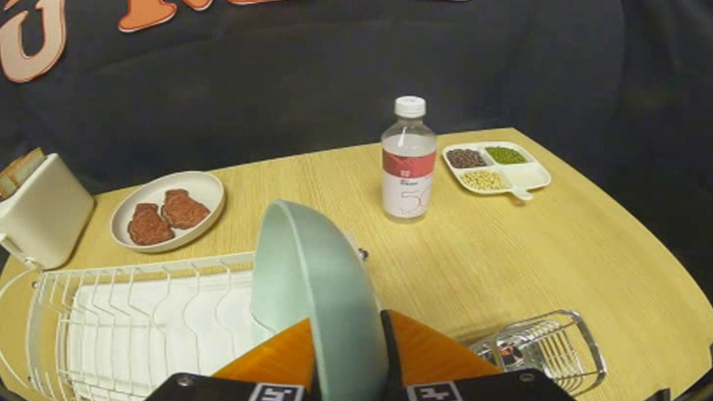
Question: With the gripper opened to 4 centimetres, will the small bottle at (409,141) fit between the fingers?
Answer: No.

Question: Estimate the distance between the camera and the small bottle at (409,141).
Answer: Somewhere near 31.7 centimetres.

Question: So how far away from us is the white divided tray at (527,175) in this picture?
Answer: Roughly 43.3 centimetres from the viewpoint.

